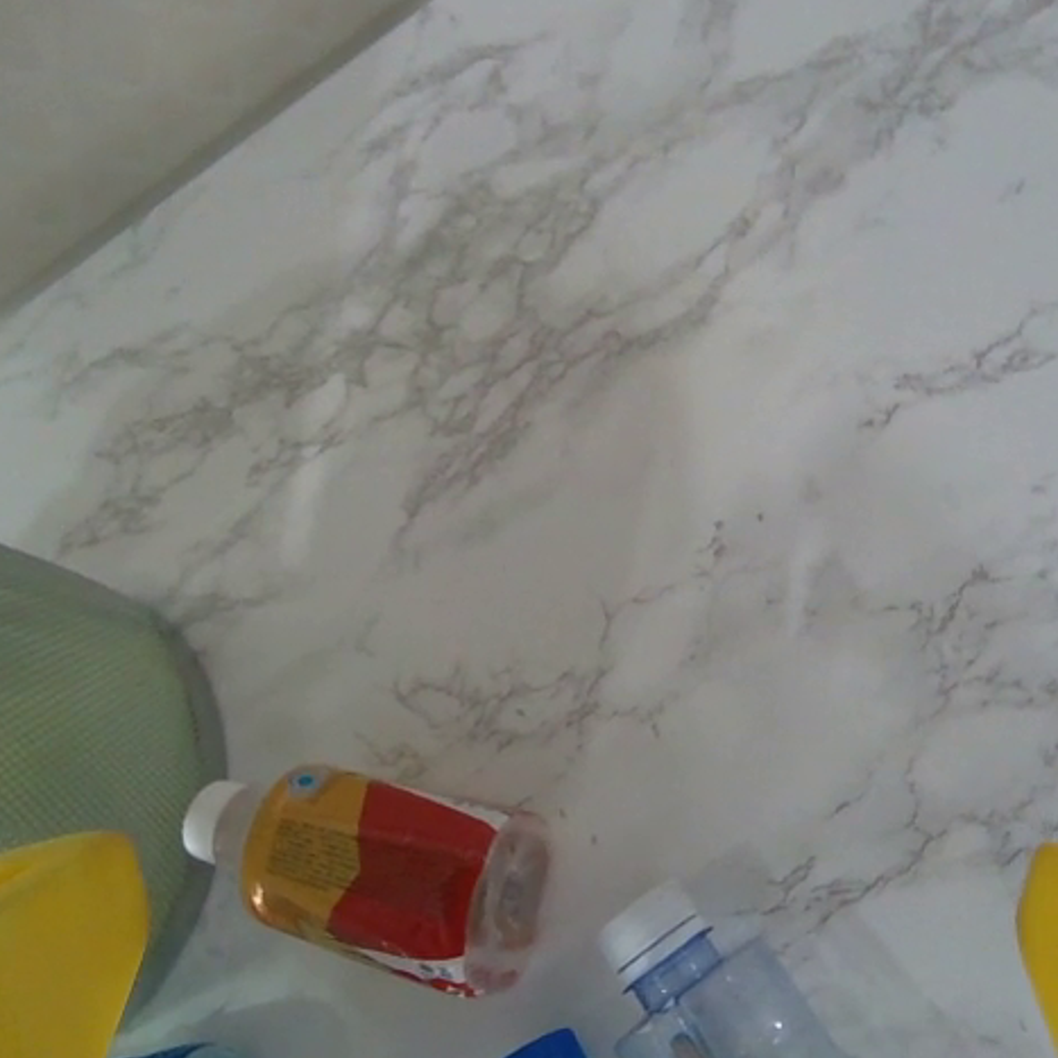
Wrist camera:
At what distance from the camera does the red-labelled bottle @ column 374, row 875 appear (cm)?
The depth is 28.0 centimetres.
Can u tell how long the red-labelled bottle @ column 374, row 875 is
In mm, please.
133 millimetres end to end.
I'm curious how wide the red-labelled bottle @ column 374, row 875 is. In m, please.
Somewhere near 0.054 metres.
